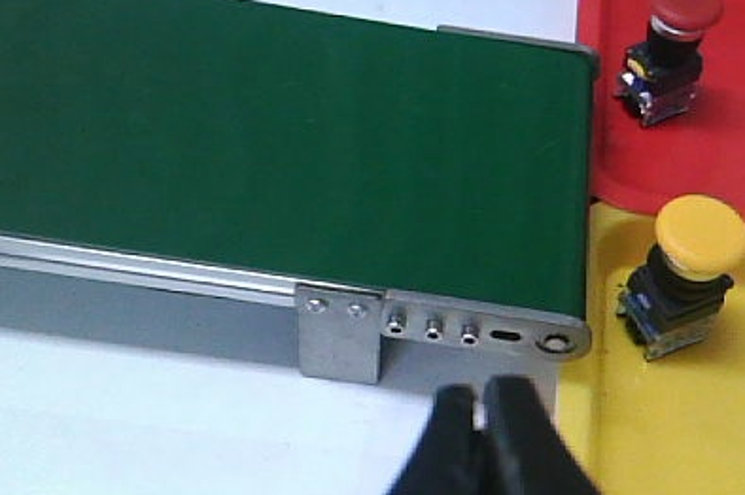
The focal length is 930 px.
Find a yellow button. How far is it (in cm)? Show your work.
Position in the image: (700, 231)
Edges: (681, 197), (723, 273)
Span in pixels = √((723 - 681)² + (273 - 197)²) = 87 px
True span ≈ 3.7 cm
Depth = focal length × true span / span in pixels = 930 × 3.7 / 87 = 39.6 cm
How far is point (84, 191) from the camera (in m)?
0.363
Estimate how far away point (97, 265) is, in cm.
35.0
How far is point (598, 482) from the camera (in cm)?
38.2
